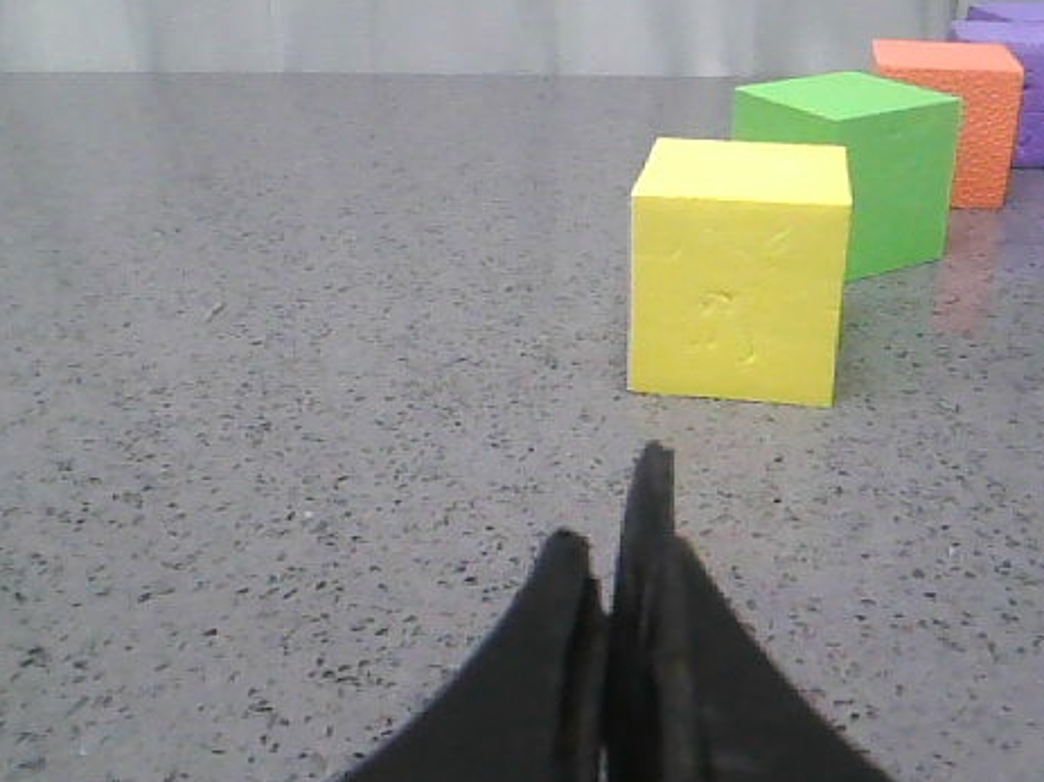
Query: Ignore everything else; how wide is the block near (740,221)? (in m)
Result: 0.058 m
